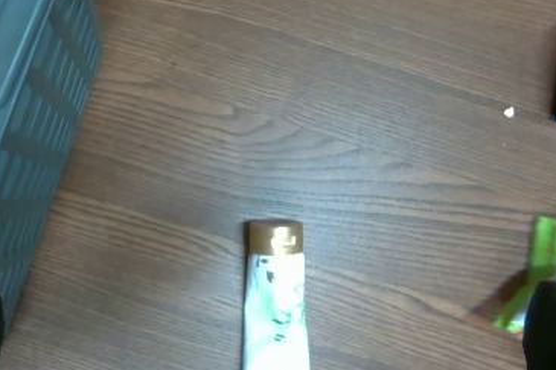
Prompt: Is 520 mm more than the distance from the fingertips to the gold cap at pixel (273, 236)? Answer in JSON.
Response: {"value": true}

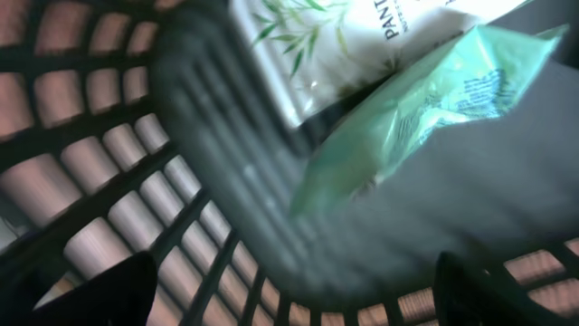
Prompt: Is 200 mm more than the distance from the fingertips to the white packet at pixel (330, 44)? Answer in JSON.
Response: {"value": true}

